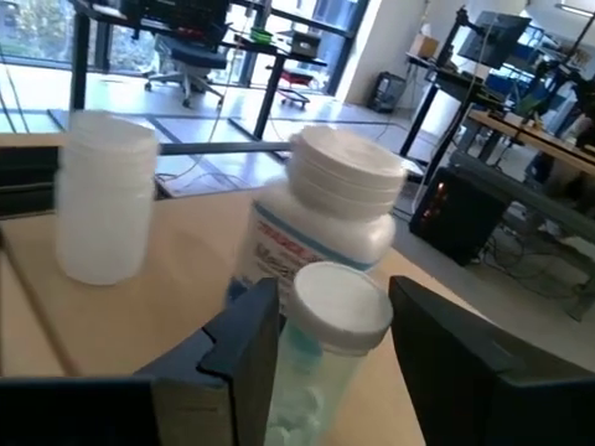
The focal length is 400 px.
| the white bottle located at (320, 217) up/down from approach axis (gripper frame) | 1.2 cm up |
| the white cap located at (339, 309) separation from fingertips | 1.8 cm |
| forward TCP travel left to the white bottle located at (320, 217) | 2.7 cm |
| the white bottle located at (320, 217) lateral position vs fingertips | 0.5 cm to the left |
